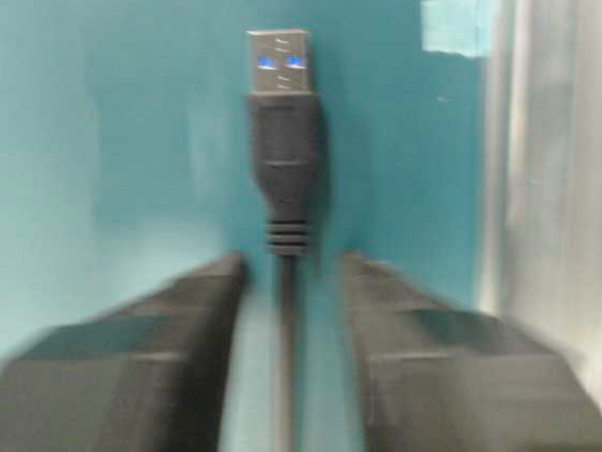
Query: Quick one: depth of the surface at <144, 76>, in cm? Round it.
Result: 16 centimeters
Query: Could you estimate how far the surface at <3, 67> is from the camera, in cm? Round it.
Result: 16 centimeters
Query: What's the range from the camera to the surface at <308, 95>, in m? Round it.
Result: 0.15 meters
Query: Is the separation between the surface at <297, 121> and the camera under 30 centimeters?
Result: yes
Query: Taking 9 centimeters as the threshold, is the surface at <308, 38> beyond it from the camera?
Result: yes
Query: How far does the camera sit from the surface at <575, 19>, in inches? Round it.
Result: 5 inches
